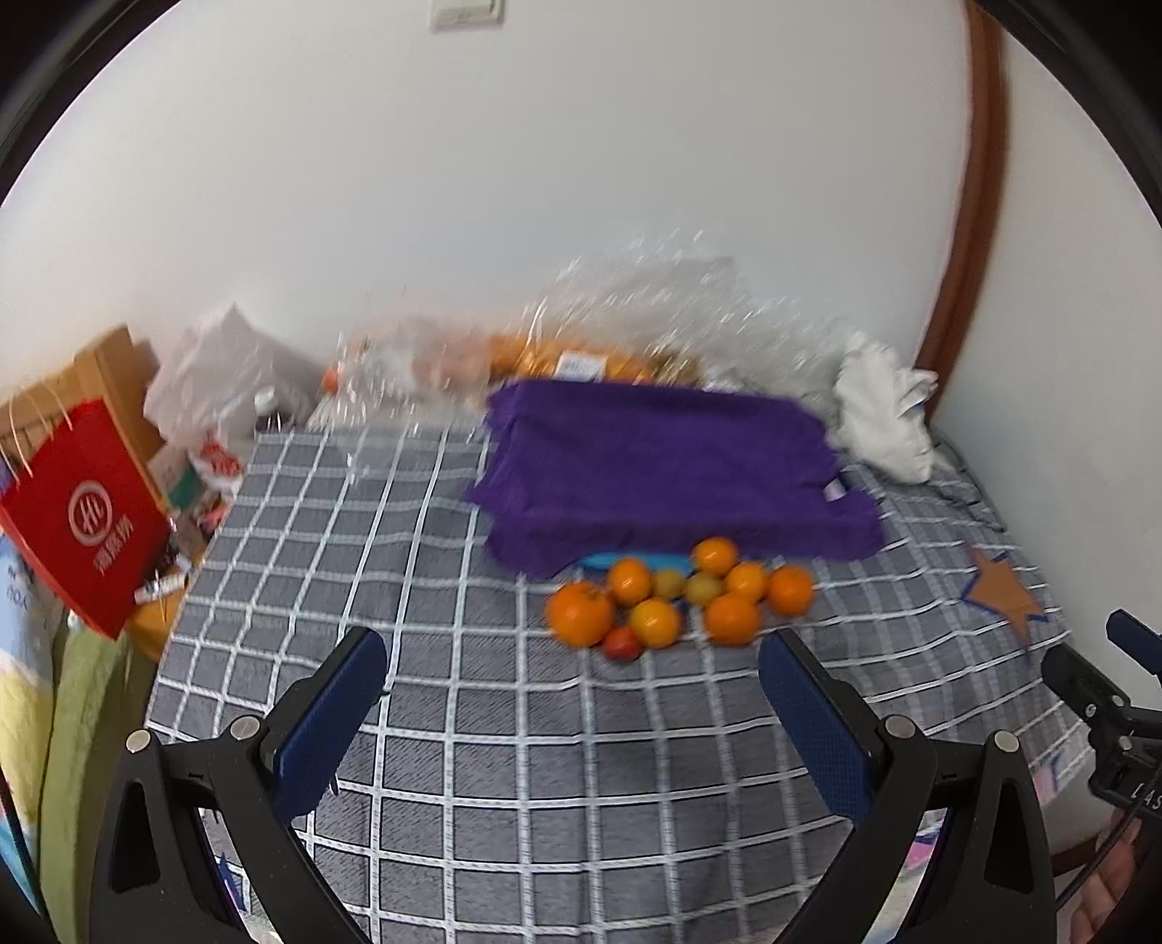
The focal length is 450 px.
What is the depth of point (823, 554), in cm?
35.5
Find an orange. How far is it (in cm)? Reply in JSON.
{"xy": [579, 611], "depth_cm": 27.4}
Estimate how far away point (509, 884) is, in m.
0.174
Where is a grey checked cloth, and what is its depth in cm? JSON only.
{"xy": [534, 791], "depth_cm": 21.4}
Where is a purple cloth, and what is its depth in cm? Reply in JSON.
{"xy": [590, 467], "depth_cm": 41.4}
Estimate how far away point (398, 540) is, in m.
0.338
